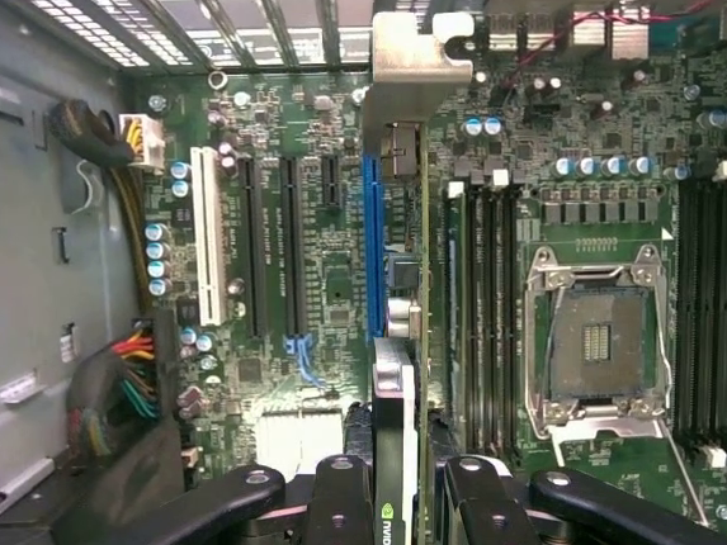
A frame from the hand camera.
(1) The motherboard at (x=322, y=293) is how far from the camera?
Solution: Looks like 26.1 cm.
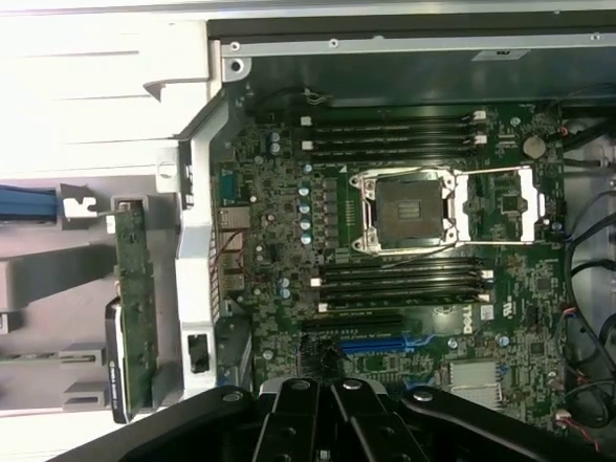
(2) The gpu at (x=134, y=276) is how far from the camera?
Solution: Looks like 31.6 cm.
